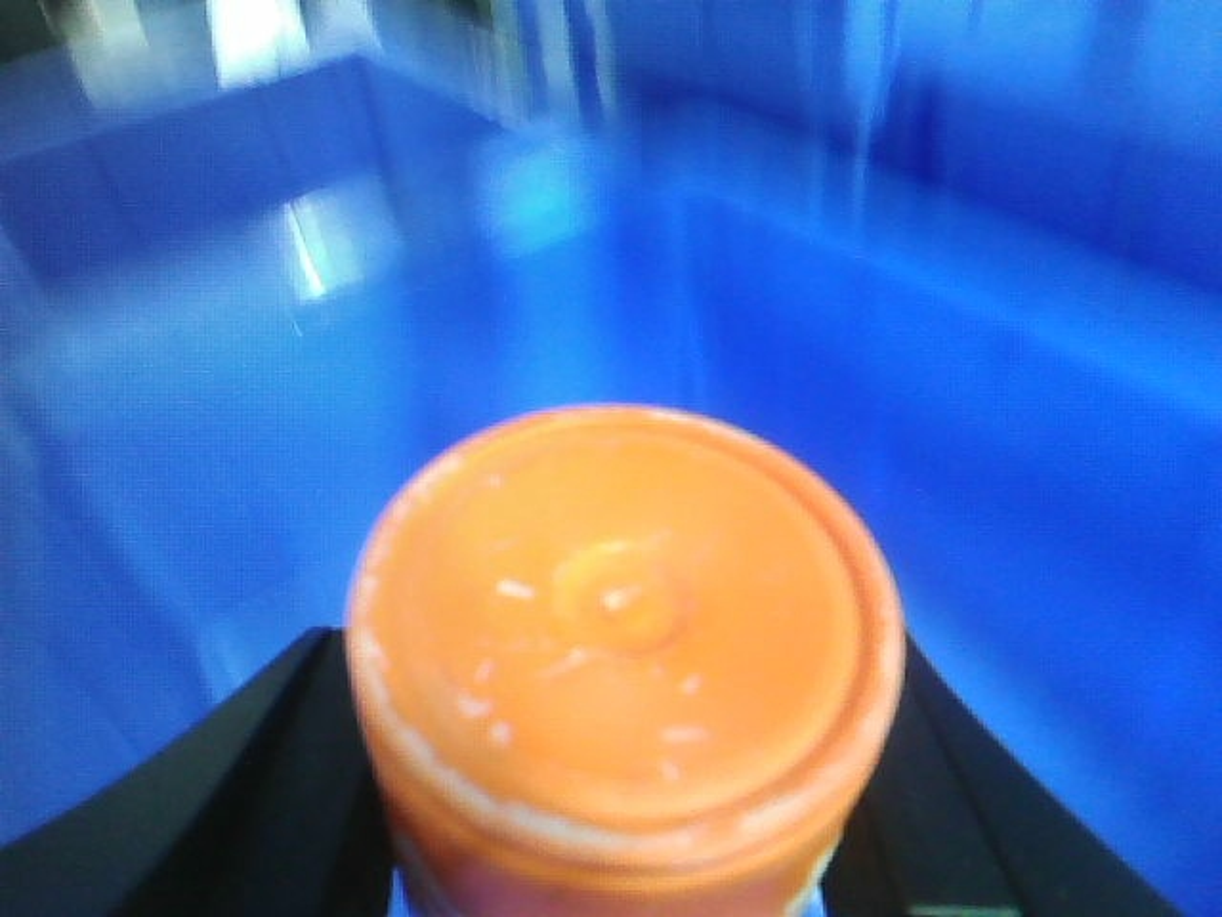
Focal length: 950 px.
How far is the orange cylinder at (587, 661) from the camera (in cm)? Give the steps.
Physical span ≈ 4.8 cm
Endpoints: (350, 661), (902, 661)
Span in pixels = 902 - 350 = 552 px
Distance = focal length * physical span / span in pixels = 950 * 4.8 / 552 = 8.3 cm
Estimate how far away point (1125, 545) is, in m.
0.303
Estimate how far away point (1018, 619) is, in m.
0.353
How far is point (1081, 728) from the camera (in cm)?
33.7
